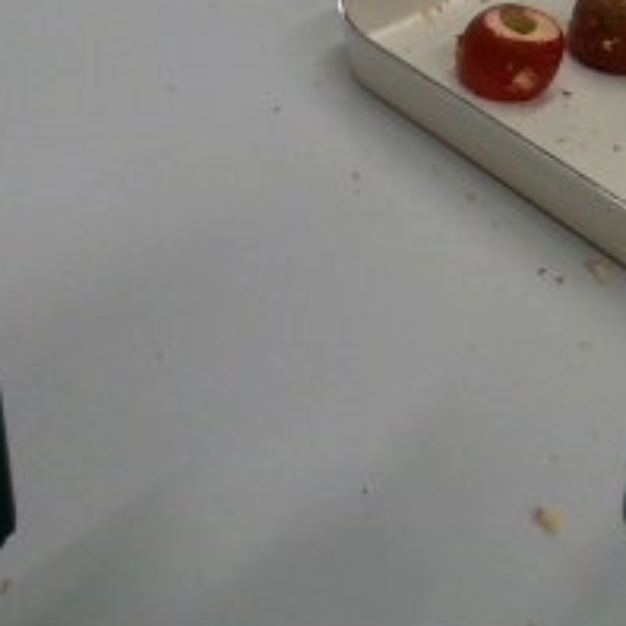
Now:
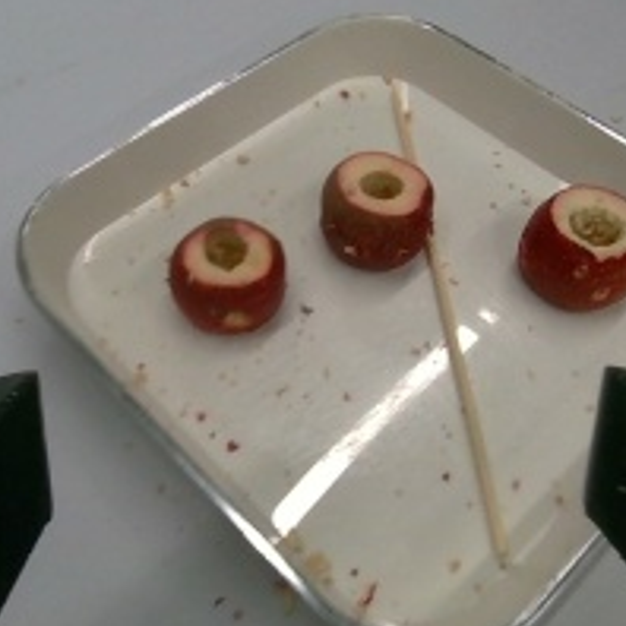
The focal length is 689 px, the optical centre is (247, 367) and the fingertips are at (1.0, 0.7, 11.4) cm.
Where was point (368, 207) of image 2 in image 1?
out of view
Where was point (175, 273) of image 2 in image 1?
[475, 36]
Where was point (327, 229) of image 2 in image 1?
[586, 29]
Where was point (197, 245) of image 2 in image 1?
[494, 16]
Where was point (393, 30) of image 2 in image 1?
out of view
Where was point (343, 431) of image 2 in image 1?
[621, 169]
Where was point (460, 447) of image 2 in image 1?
out of view
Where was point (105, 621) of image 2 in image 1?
[448, 276]
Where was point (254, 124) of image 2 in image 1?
out of view
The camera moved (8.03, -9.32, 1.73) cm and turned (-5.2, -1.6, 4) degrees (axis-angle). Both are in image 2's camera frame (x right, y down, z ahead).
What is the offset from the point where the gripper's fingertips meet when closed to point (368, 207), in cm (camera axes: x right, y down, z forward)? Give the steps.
Match in image 1: out of view, so can't triangulate
Depth ≈ 16.8 cm
Right of the camera = (x - centre x) * depth / focal length = (368 - 247) * 16.8 / 689 = 3.0 cm
Down from the camera = (y - centre y) * depth / focal length = (207 - 367) * 16.8 / 689 = -3.9 cm
Offset = (right, down, depth) - fingertips = (3.0, -3.9, 16.8) - (1.0, 0.7, 11.4) = (2.0, -4.6, 5.4) cm
Would the fingertips close on that exact spot? no
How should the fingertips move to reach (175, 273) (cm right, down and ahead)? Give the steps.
Match in image 1: (475, 36)
Lens distortion: small
With the camera's turn undone = (475, 36) rotated by (5.2, 1.6, -4) degrees = (481, -65)
Parallax in y = -65 - 273 = -338 px
Pixels from centre = -65 - 367 = -432 px
Depth = (focal length * move down - pixels from centre * move ahead) / parallax = (689 * (-9.32) - (-432) * 1.73) / (-338) = (-6421.48 - (-747.36)) / (-338) = -5674.12 / (-338) = 16.8 cm
Right of the camera = (x - centre x) * depth / focal length = (175 - 247) * 16.8 / 689 = -1.8 cm
Down from the camera = (y - centre y) * depth / focal length = (273 - 367) * 16.8 / 689 = -2.3 cm
Offset = (right, down, depth) - fingertips = (-1.8, -2.3, 16.8) - (1.0, 0.7, 11.4) = (-2.8, -3.0, 5.4) cm
Would the fingertips close on that exact spot? no
